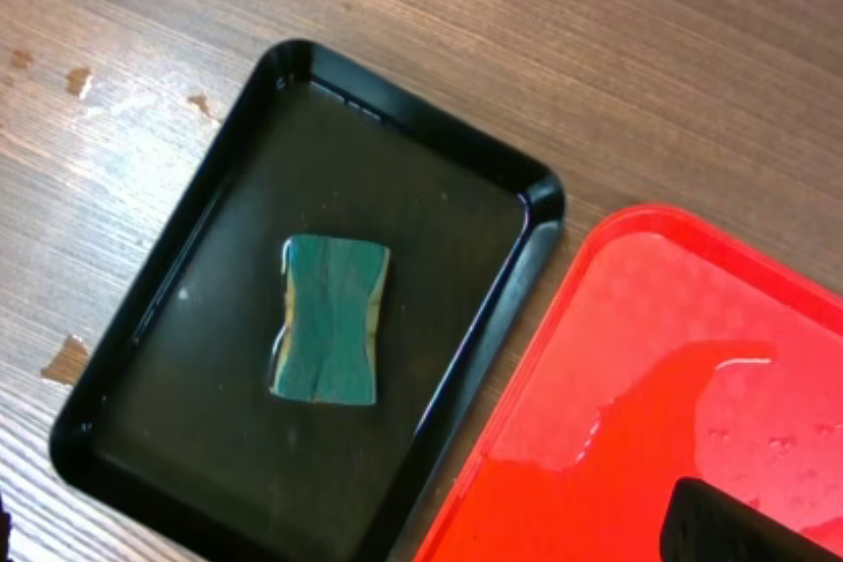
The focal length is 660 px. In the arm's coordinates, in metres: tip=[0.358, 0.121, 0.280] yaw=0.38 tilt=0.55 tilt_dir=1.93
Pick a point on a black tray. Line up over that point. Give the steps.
Black tray: pixel (273, 481)
Going straight down, the gripper lands at: (328, 388)
Offset right in the image: about -0.031 m
Offset up in the image: about -0.056 m
Image right, in the arm's axes = (cos(yaw), sin(yaw)) = (cos(0.38), sin(0.38)) = (0.929, 0.371)
Image up, in the arm's axes = (-sin(yaw), cos(yaw)) = (-0.371, 0.929)
Move = offset right * image right + offset up * image up = -0.031 * (0.929, 0.371) + (-0.056) * (-0.371, 0.929) = (-0.008, -0.064) m
New position = tip + move = (0.358, 0.121) + (-0.008, -0.064) = (0.350, 0.057) m
Distance to move = sqrt((-0.008)^2 + (-0.064)^2) = 0.064 m
Lined up already (within 0.02 m)? 0.064 >= 0.02, so no
